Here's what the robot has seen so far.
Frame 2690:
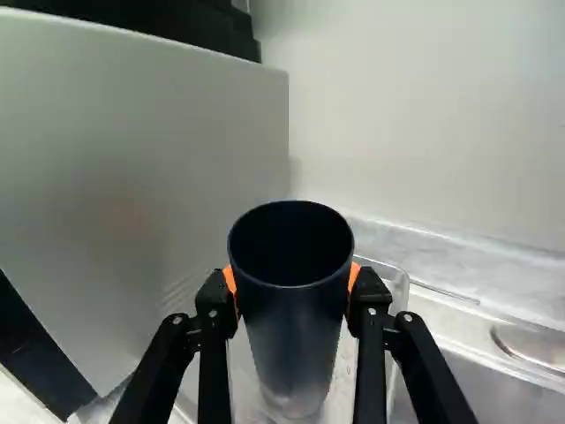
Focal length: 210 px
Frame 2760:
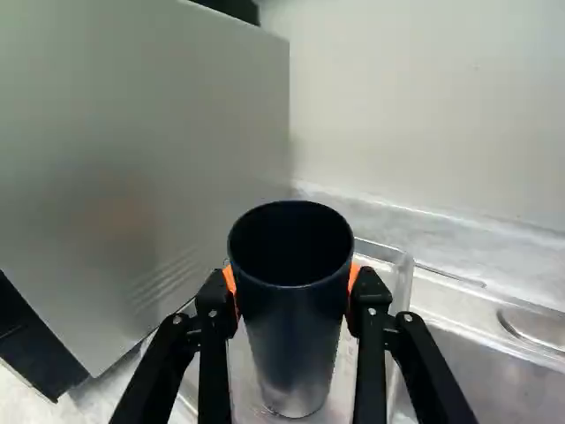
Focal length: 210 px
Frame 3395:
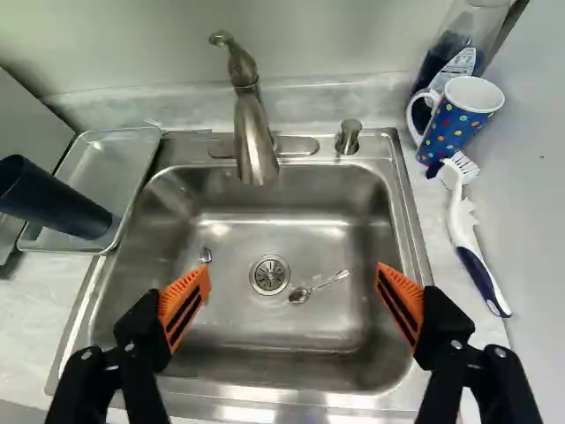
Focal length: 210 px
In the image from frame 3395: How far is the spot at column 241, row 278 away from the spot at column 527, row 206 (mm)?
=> 591
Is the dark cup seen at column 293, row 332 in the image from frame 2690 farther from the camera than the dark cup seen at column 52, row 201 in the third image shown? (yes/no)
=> no
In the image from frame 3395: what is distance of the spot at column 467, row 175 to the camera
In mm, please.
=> 380
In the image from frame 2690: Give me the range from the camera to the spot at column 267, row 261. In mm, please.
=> 175
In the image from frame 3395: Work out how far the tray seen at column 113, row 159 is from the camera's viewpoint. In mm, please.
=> 523
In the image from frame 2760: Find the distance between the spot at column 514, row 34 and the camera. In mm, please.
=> 232
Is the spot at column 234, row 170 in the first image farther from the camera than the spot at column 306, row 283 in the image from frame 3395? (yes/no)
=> no
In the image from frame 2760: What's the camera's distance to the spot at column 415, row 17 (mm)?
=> 270
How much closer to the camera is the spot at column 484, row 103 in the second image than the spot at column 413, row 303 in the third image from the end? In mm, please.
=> 61
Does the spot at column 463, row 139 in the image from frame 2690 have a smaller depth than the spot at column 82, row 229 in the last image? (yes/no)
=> yes
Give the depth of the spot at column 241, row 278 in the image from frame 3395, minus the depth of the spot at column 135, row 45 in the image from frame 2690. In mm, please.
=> 439
